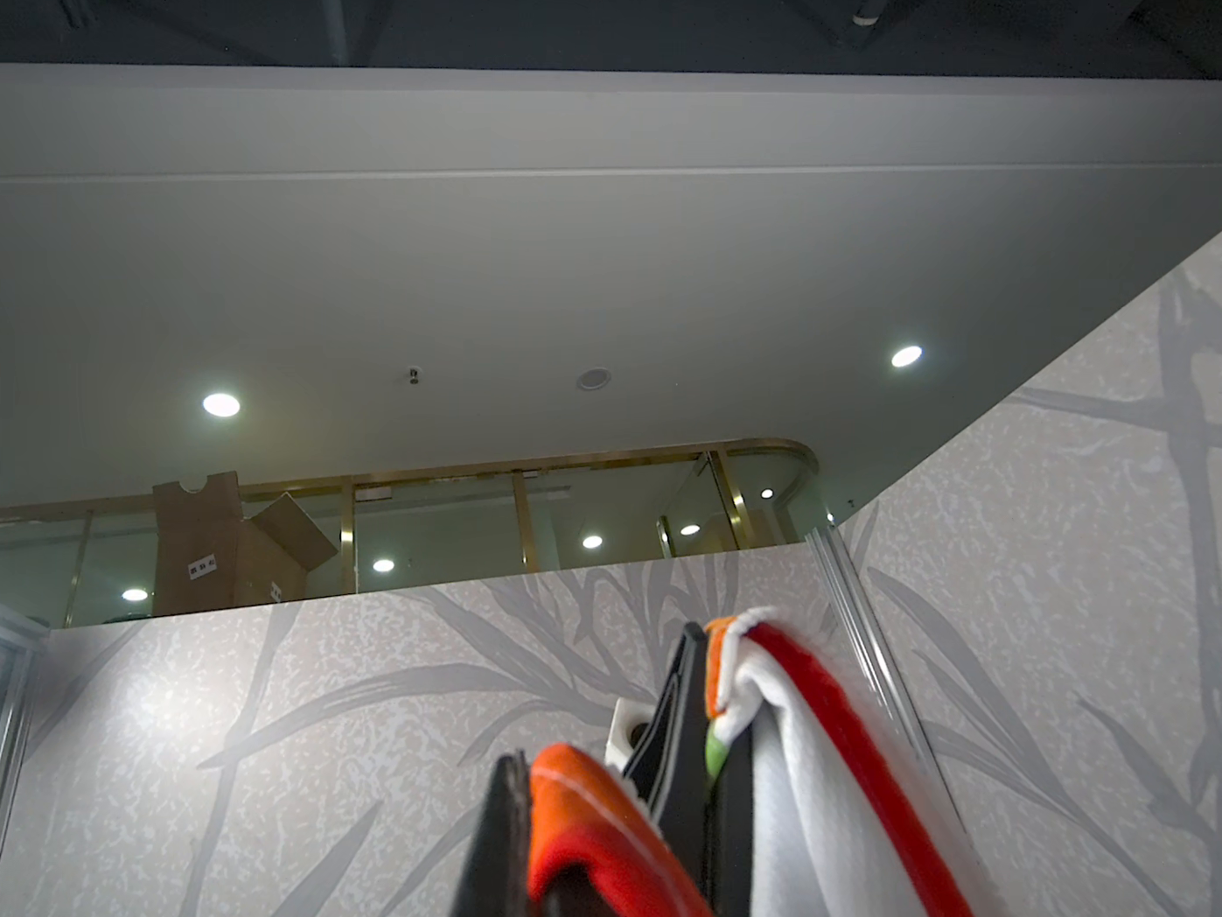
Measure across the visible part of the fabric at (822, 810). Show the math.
Real size ≈ 3.2 cm
Edges: (757, 849), (892, 771)
Apparent size = √((892 − 757)² + (849 − 771)²) = 156 px
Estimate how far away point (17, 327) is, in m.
1.696
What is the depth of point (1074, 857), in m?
0.559
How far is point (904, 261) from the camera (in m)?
2.050
